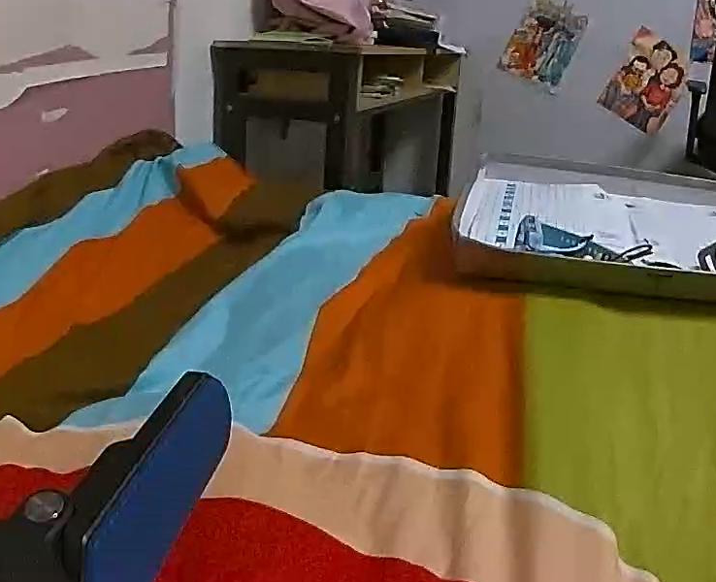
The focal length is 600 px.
<question>What distance separates point (331, 495) from the camera?
1. 37.6 cm 2. 23.3 cm 3. 60.5 cm</question>
<answer>1. 37.6 cm</answer>
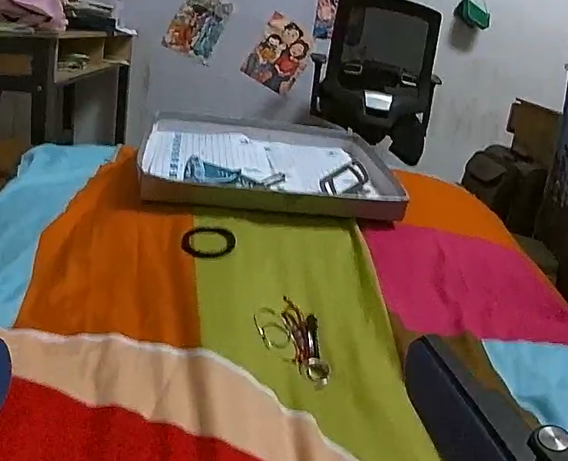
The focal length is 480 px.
<question>What distance separates point (297, 180) from the camera?
1. 25.9 cm 2. 66.3 cm 3. 105.9 cm 4. 41.5 cm</question>
<answer>2. 66.3 cm</answer>
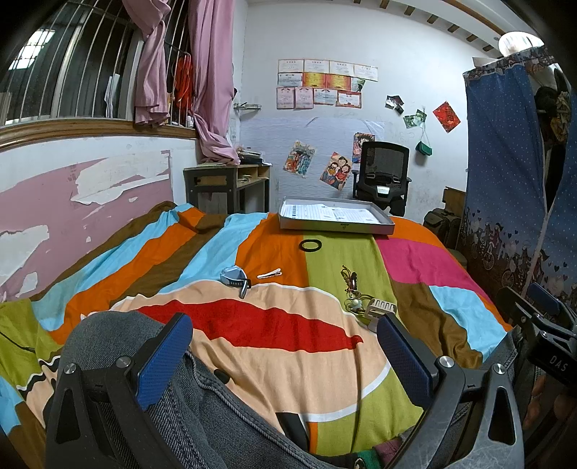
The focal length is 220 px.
<question>What distance separates point (427, 152) from the camera?
1. 287.3 cm 2. 196.6 cm</question>
<answer>2. 196.6 cm</answer>
